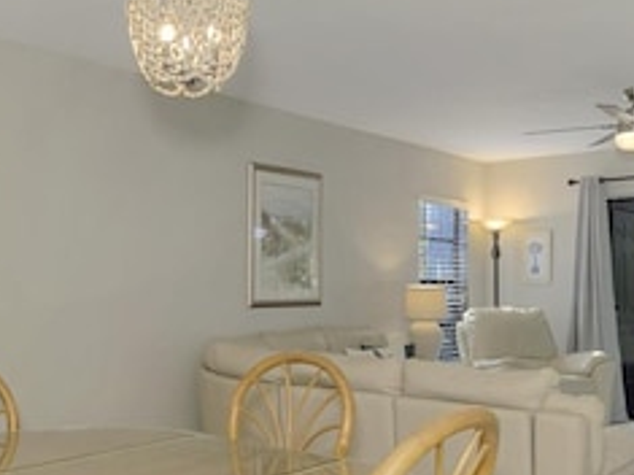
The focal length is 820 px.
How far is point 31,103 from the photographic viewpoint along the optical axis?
389 cm

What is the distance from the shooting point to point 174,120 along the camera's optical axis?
465 centimetres

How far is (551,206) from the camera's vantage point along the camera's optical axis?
25.1ft

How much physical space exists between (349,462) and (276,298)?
3.09 meters

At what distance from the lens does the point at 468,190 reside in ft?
25.3

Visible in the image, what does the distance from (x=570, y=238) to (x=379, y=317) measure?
2167 millimetres

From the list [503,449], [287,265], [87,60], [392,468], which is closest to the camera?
[392,468]

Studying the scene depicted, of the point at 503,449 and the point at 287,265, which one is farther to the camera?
the point at 287,265

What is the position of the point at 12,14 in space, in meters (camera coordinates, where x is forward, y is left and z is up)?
(3.46, 1.32, 0.95)

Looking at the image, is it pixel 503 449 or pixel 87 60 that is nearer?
pixel 503 449

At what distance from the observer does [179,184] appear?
4671 millimetres

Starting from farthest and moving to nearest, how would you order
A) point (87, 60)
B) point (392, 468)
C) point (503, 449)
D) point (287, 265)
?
point (287, 265), point (87, 60), point (503, 449), point (392, 468)

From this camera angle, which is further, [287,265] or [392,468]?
[287,265]

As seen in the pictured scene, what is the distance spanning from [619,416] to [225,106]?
4.22m

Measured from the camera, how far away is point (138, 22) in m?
2.09

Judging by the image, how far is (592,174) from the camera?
7389 millimetres

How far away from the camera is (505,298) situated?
25.9ft

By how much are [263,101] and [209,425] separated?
204 cm

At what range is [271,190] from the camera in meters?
5.33

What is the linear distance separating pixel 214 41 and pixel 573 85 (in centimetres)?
333

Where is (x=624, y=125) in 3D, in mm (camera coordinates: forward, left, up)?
(4923, -1725, 629)

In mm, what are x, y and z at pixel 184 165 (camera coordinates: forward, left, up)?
(4713, 778, 408)

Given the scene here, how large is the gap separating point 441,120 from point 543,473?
11.1 feet
